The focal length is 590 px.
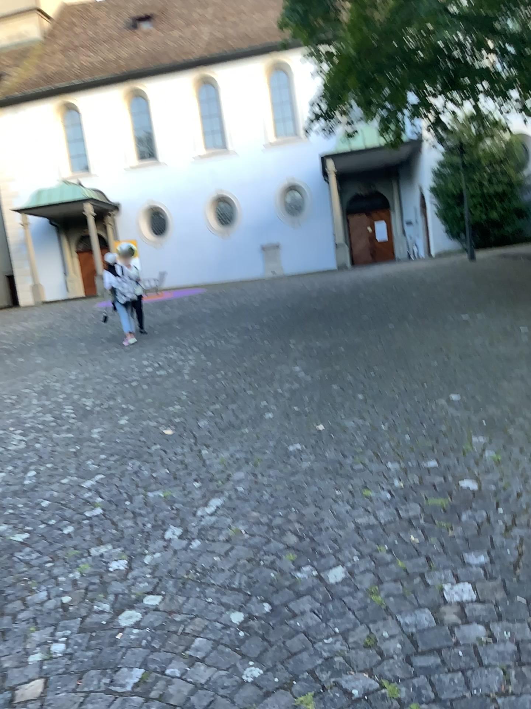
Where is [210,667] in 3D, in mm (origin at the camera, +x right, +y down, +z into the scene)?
(-177, 1048, 1928)

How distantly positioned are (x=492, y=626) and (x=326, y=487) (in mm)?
1287

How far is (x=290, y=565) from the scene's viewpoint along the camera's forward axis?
2436 millimetres

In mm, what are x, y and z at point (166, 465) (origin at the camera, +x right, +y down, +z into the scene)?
(-637, 767, 3816)

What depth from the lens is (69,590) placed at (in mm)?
2531

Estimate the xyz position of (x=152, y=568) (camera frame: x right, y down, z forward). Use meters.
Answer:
(-0.49, 0.97, 2.60)

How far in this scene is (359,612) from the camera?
81.7 inches

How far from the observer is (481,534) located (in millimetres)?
2406

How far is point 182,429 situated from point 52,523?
1429 millimetres

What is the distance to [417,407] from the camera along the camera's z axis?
411 centimetres

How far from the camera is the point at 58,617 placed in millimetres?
2346

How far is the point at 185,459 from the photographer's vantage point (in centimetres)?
387

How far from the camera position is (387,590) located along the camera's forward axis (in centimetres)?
216

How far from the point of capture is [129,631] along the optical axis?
218 cm

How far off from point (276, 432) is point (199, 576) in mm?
1715

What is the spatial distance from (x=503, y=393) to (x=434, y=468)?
1.31 m

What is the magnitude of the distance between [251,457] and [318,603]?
1608 millimetres
